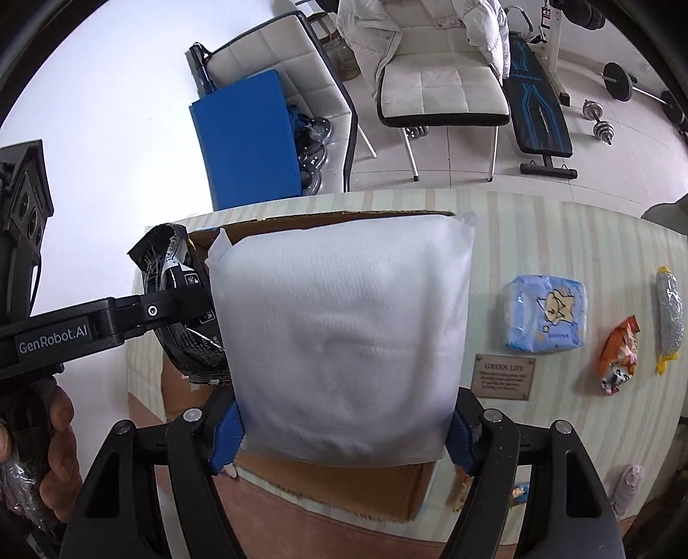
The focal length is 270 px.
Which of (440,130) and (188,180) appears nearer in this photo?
(188,180)

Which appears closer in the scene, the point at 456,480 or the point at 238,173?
the point at 456,480

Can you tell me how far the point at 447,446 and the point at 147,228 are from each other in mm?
828

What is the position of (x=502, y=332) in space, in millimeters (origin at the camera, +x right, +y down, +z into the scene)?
(184, 45, 262)

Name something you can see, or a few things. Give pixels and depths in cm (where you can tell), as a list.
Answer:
- striped table [559,241]: 24.5 cm
- orange snack bag [619,357]
- silver scrubber [669,314]
- small plaque [503,376]: 25.4 cm
- blue tissue pack [546,318]: 22.0 cm
- box [344,490]

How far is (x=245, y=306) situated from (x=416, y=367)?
0.06m

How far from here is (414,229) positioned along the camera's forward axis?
7.9 centimetres

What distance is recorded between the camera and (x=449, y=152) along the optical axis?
1023 mm

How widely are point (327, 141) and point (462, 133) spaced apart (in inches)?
28.52

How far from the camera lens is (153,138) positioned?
53.1 centimetres

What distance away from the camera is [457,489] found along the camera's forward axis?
0.800 ft

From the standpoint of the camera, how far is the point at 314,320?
0.08m

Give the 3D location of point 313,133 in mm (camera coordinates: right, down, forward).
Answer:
(-102, -536, 764)

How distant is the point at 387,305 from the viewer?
7.6 centimetres

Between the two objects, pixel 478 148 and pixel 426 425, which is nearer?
pixel 426 425

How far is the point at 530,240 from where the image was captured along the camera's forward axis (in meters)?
0.26

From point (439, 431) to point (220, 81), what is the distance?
3.499 ft

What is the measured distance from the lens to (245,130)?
68.9cm
